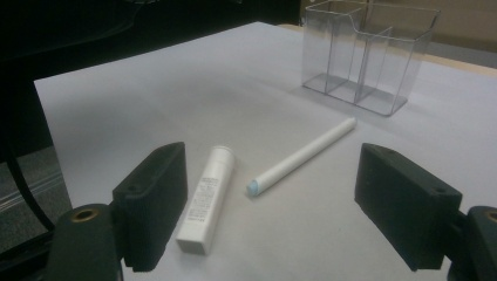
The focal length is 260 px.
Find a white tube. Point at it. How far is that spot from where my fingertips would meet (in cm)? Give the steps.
Where the fingertips would meet: pixel (268, 155), depth ≈ 11.2 cm
White tube: pixel (196, 233), depth ≈ 16.5 cm
Ahead = object depth - fingertip depth = 16.5 - 11.2 = 5.3 cm
Right of the fingertips ≈ -4.2 cm
Down from the fingertips ≈ 5.4 cm
Distance = sqrt(ahead^2 + right^2 + down^2) = sqrt(5.3^2 + (-4.2)^2 + 5.4^2) = 8.7 cm
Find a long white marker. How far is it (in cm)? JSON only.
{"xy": [266, 179], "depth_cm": 21.2}
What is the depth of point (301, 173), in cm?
22.9
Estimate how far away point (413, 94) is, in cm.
32.9
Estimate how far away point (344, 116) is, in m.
0.297
